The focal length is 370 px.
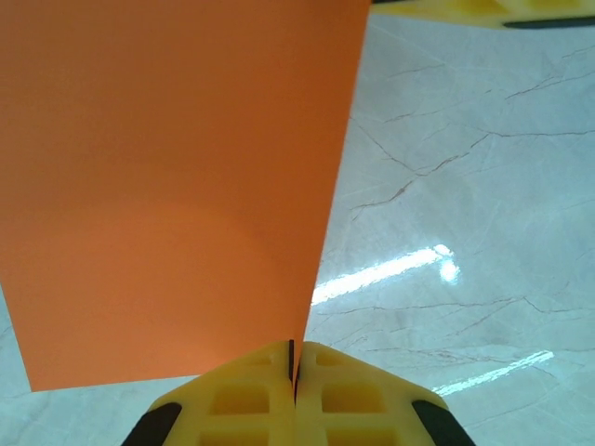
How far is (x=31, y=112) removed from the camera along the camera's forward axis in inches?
5.31

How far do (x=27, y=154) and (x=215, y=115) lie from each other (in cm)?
7.3

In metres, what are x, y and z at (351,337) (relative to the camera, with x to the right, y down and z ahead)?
(0.029, 0.056, 0.179)

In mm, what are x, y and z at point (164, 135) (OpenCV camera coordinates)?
(-50, -35, 141)

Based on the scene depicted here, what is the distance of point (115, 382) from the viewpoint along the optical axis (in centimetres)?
17.1

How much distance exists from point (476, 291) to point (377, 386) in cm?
13.5

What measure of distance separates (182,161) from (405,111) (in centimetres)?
9.4

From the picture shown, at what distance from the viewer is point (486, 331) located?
7.34 inches

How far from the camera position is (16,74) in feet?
0.431

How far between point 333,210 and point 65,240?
0.112 m

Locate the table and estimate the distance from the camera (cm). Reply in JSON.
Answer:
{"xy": [465, 187], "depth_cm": 16.3}

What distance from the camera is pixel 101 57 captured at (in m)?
0.132

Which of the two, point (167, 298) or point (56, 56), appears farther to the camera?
point (167, 298)

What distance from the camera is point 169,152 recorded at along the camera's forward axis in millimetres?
143

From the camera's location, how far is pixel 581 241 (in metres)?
0.178

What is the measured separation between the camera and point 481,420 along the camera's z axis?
20.3 cm

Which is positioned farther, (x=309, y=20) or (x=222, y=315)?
(x=222, y=315)

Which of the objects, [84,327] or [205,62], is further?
[84,327]
